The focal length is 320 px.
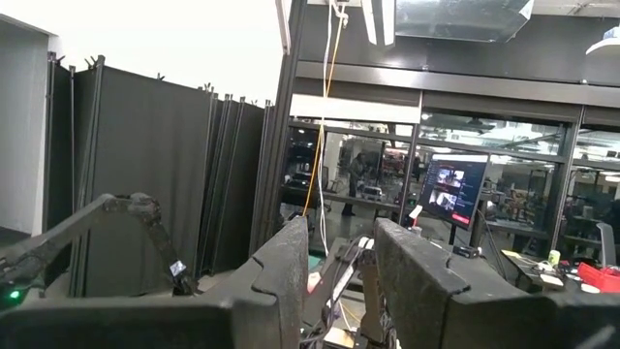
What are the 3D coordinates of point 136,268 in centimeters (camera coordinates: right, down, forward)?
(-139.7, 72.5, 241.9)

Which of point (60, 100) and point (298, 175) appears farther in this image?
point (298, 175)

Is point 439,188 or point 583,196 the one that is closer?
point 439,188

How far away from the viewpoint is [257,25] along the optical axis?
3.18m

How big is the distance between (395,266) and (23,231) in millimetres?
4253

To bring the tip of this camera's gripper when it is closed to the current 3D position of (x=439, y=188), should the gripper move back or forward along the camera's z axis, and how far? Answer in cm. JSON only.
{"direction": "forward", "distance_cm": 142.8}

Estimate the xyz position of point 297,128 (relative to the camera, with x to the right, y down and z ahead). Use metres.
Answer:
(-0.214, -0.536, 3.676)

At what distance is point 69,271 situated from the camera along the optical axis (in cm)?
219.3

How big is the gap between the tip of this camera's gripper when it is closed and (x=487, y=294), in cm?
5.6

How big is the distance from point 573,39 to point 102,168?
4304 millimetres

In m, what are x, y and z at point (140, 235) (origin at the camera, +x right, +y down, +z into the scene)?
(-1.350, 0.466, 2.406)

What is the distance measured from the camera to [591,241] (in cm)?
327.2

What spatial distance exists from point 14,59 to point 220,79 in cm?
188.2

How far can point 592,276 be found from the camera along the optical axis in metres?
2.01

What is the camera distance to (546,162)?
3.32m

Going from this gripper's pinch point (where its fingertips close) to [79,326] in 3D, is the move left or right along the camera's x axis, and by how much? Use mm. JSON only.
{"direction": "left", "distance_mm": 38}

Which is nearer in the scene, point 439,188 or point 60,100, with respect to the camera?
point 439,188

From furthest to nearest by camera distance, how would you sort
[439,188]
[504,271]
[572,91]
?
[572,91] > [504,271] > [439,188]

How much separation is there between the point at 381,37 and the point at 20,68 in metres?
3.25

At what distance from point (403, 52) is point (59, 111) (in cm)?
315.8

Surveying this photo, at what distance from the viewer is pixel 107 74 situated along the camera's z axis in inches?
80.22

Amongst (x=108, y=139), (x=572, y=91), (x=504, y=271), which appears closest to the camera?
(x=108, y=139)

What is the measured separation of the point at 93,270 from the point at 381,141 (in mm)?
2893

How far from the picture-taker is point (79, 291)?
215.7cm

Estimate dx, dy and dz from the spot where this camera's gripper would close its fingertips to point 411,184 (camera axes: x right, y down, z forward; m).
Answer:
(1.054, 0.096, 3.419)

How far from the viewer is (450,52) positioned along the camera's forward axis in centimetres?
331.3

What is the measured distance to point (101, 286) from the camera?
2.25 meters
